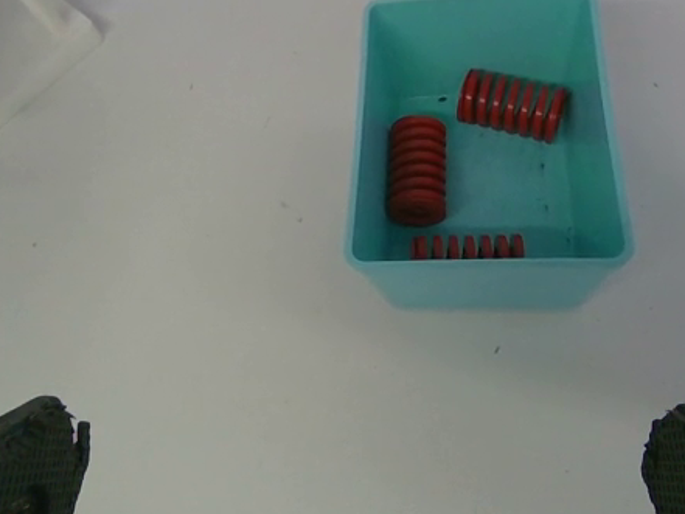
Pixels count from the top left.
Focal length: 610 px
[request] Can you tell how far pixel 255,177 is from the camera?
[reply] 355 millimetres
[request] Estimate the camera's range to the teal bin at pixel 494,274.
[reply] 241 millimetres
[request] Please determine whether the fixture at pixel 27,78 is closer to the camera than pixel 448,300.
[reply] No
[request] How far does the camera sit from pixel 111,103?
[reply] 404 millimetres
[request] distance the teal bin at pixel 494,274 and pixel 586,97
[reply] 105 millimetres
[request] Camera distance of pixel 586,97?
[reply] 278 millimetres
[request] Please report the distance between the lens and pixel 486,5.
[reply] 293 millimetres
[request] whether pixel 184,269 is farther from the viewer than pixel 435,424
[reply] Yes
